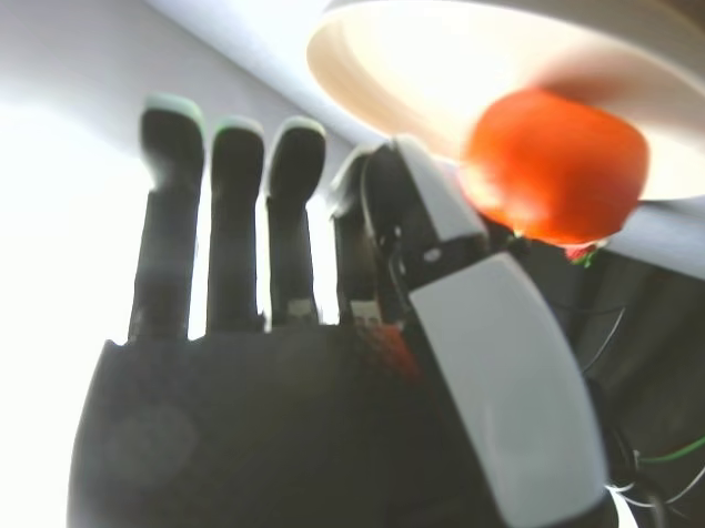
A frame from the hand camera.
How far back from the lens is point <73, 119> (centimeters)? About 20.5 centimeters
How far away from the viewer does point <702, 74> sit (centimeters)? About 6.3 centimeters
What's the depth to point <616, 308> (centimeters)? About 78.2 centimeters
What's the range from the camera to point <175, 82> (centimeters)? About 23.7 centimeters
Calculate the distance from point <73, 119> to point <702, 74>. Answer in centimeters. About 27.6 centimeters
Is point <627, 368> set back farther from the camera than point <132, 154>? Yes
